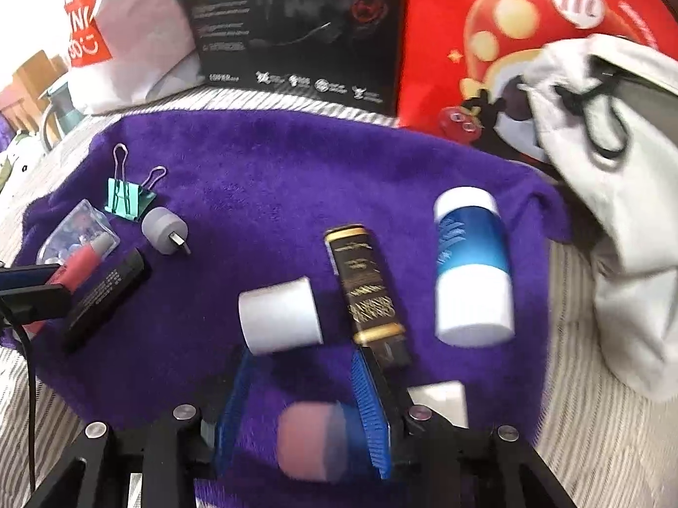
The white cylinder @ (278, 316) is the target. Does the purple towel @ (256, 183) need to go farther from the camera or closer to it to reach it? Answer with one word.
closer
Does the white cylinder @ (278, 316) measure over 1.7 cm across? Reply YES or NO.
YES
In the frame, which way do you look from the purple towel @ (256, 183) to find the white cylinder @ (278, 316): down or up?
down
